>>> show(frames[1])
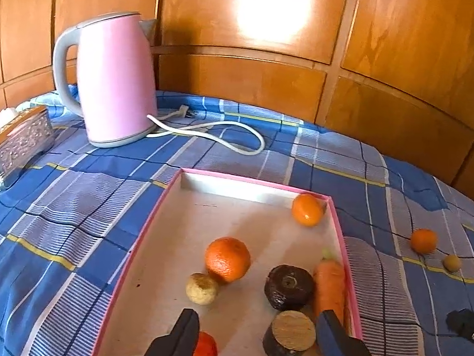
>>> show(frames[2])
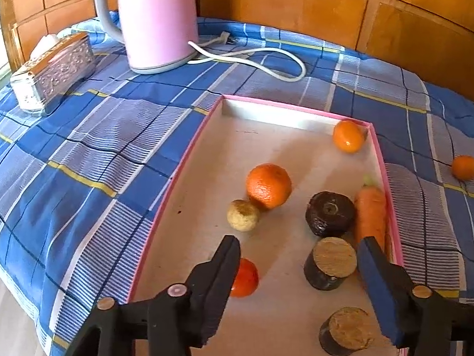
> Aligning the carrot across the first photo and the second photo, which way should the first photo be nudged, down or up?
up
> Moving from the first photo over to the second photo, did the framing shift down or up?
down
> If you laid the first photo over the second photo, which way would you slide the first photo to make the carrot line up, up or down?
up
